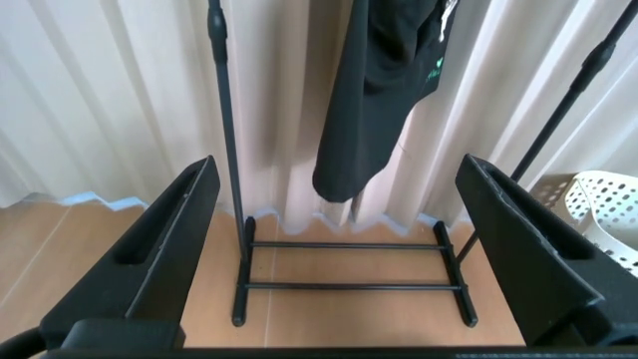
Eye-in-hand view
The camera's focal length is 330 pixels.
The camera sees the point at (39, 308) at a depth of one thousand twenty-six millimetres.
Of the two, the point at (47, 134) and the point at (38, 176), the farther is the point at (38, 176).
Measured from the camera, the point at (122, 160) is one thousand one hundred thirty-one millimetres away.
The point at (573, 145) is at a depth of one thousand seventy-four millimetres.
